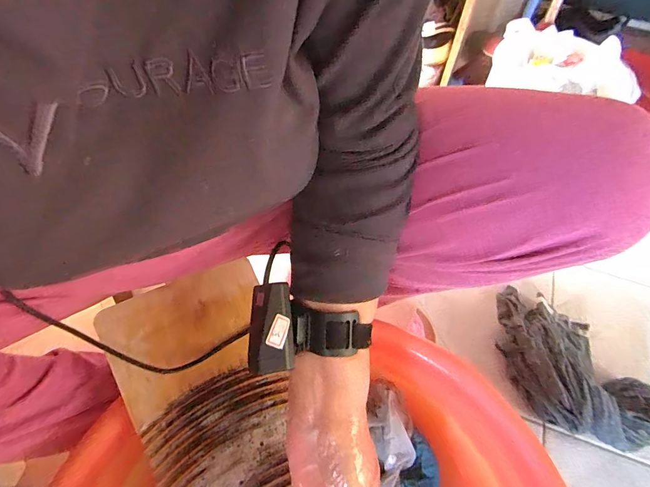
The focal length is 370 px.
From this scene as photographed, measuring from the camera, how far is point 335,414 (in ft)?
0.98

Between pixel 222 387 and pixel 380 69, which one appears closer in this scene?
pixel 380 69

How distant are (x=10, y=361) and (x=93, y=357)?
89mm

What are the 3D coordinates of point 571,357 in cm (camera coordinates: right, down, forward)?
(37.4, 17.3, 55.1)

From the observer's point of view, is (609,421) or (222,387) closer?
(222,387)

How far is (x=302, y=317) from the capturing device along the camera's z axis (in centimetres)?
30.3

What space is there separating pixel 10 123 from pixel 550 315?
2.323ft

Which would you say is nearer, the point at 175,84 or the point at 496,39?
the point at 175,84

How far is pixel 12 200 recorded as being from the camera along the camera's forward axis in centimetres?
19.2

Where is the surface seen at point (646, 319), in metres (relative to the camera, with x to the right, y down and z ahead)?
(0.576, 0.137, 0.648)

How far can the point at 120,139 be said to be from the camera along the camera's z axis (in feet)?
0.63

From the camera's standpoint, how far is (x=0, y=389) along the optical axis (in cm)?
35.7

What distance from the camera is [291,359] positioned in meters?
0.29

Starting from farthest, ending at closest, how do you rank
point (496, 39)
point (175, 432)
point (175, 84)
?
point (496, 39) > point (175, 432) > point (175, 84)

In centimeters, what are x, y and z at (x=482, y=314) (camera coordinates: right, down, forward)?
(27.1, 12.3, 62.9)

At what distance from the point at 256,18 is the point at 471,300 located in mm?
602

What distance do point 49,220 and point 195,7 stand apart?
0.463 feet

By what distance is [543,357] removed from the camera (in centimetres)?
55.0

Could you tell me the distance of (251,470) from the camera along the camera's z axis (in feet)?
1.29

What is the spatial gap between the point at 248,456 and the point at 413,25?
16.54 inches

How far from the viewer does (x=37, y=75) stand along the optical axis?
129 mm

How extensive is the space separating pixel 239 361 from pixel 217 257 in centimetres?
12.4

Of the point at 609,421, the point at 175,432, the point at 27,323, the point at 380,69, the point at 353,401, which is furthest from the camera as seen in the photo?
the point at 609,421
